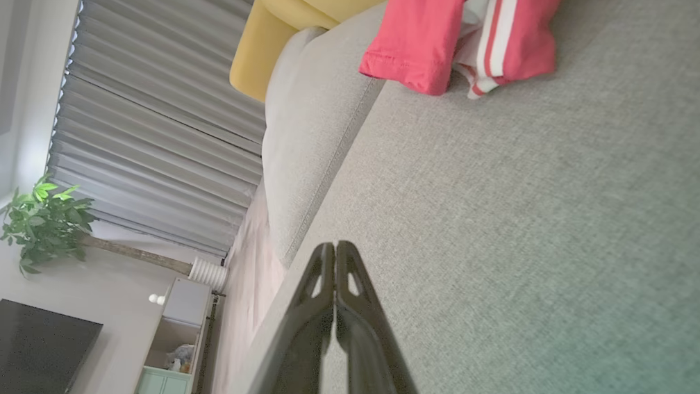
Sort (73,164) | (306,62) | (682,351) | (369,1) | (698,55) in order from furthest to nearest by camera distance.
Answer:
(73,164), (306,62), (369,1), (698,55), (682,351)

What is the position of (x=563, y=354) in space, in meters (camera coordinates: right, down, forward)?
(0.074, 0.055, 0.117)

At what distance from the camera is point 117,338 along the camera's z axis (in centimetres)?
246.9

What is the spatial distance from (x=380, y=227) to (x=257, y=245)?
8.243 ft

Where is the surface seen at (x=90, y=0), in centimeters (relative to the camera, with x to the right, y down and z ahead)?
(-225.0, -171.3, 291.5)

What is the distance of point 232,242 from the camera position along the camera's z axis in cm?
400.0

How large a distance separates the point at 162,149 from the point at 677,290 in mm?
3983

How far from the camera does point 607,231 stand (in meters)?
0.121

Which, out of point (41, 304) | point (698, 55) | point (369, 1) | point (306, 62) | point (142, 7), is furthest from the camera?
point (142, 7)

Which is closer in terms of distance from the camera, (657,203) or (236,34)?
(657,203)

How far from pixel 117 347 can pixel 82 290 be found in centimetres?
67.0

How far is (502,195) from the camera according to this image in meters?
0.165

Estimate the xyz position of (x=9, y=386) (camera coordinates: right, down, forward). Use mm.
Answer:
(-1988, 1099, 1731)

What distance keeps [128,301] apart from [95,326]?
0.467 m

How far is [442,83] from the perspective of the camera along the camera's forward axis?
0.644 feet

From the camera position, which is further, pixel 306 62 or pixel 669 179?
pixel 306 62

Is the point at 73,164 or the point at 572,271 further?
the point at 73,164

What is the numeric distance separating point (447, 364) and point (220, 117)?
370.8 cm

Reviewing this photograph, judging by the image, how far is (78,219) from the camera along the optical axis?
9.105 ft

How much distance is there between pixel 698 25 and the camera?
122 millimetres

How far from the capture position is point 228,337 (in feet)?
7.627

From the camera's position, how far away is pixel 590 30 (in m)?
0.161

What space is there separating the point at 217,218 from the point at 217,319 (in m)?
1.284
